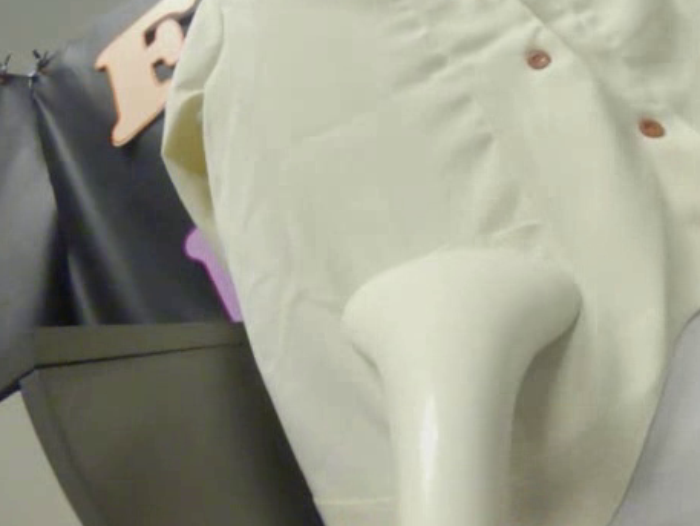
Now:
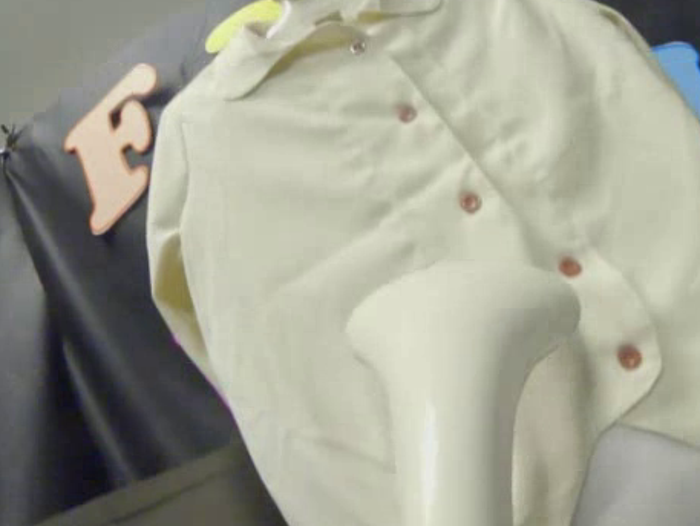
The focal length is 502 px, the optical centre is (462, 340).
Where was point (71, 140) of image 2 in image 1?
[102, 58]
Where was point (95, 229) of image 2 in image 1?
[117, 140]
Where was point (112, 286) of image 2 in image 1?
[126, 196]
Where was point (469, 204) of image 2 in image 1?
[537, 61]
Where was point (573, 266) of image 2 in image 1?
[655, 127]
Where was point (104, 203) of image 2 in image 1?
[129, 114]
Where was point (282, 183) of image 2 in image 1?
[326, 42]
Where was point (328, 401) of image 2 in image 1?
[349, 262]
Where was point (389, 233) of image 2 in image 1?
[443, 85]
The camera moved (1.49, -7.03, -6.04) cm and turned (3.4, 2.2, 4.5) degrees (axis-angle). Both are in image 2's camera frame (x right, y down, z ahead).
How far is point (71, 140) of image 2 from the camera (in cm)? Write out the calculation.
Match in image 1: (102, 58)
Lens distortion: too large to triangulate
Estimated depth ≈ 71.1 cm
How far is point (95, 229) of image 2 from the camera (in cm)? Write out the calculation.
Match in image 1: (117, 140)
Lens distortion: too large to triangulate
Estimated depth ≈ 71.7 cm
